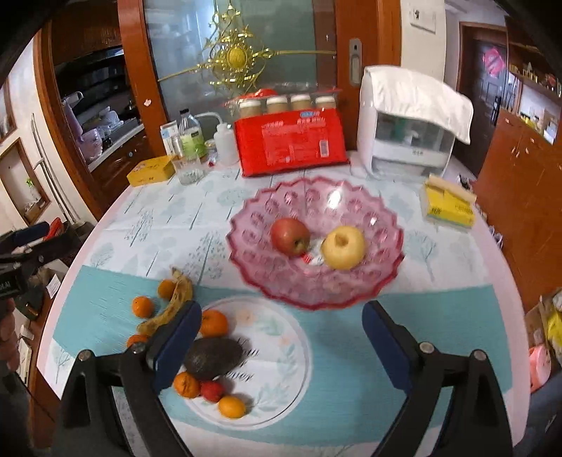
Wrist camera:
If the photo were cut along a vertical line running between the dark avocado and the yellow apple at 343,247, which piece would hold the dark avocado, the left or right one?
[a] right
[b] left
b
Looking from the camera, on which side of the yellow apple at 343,247 would you fail to find the dark avocado, left or right?
[a] left
[b] right
b
